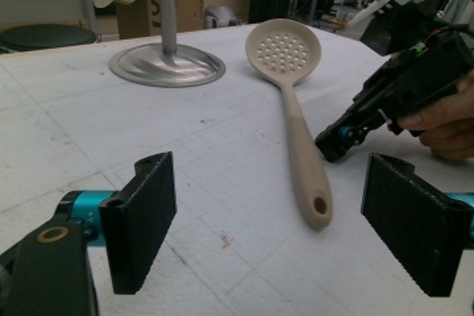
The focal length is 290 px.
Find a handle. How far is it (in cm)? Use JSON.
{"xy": [311, 183], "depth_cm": 19.3}
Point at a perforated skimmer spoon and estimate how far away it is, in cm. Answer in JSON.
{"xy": [283, 49], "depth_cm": 39.0}
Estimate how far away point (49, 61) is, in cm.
34.3
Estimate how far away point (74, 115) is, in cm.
25.6
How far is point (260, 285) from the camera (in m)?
0.149
